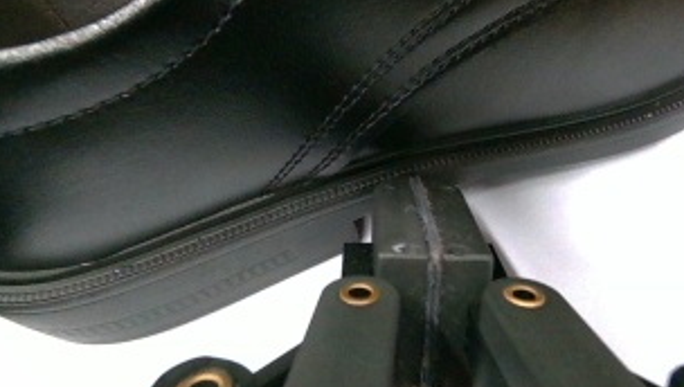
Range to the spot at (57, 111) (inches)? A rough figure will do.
3 inches
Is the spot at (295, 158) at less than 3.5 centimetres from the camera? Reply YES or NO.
NO
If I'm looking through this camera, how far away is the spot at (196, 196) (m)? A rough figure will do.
0.10 metres
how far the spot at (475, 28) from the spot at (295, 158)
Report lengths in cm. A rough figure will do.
4 centimetres
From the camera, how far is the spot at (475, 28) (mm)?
90 millimetres
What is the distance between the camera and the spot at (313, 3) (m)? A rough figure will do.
0.08 metres
